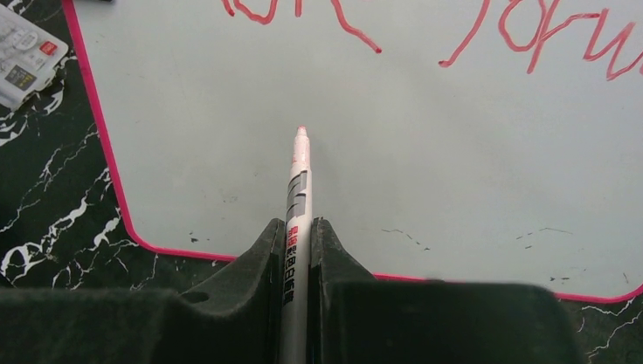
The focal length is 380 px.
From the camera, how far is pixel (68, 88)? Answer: 37.2 cm.
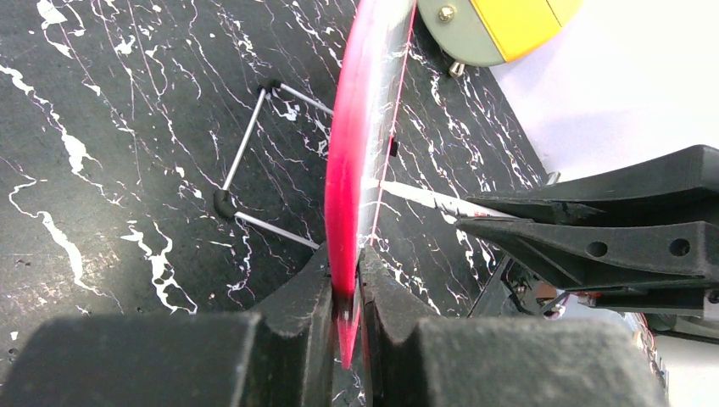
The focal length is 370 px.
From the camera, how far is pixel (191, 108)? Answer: 31.0 cm.
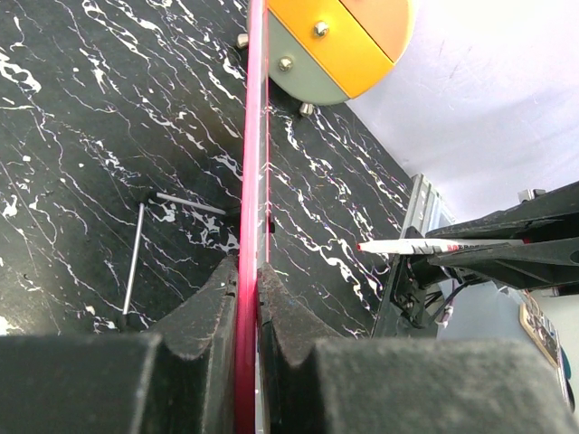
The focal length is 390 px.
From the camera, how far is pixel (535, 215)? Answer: 25.8 cm.
